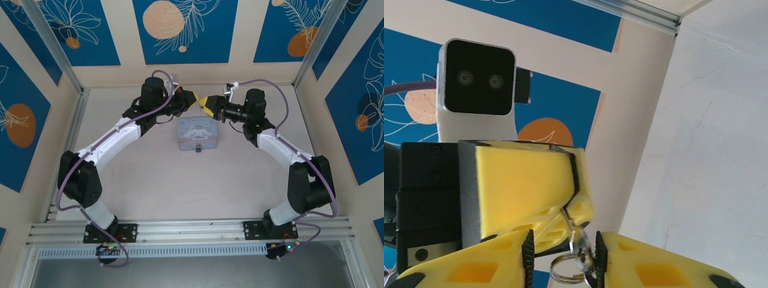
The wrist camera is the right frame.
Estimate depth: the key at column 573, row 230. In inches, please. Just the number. 4
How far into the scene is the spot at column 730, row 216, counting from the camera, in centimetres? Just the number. 40
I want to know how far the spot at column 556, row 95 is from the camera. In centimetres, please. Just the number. 74
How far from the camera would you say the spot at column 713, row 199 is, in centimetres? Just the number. 44
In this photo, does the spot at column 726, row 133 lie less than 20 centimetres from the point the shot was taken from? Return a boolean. false
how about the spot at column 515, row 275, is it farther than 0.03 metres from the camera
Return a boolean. true
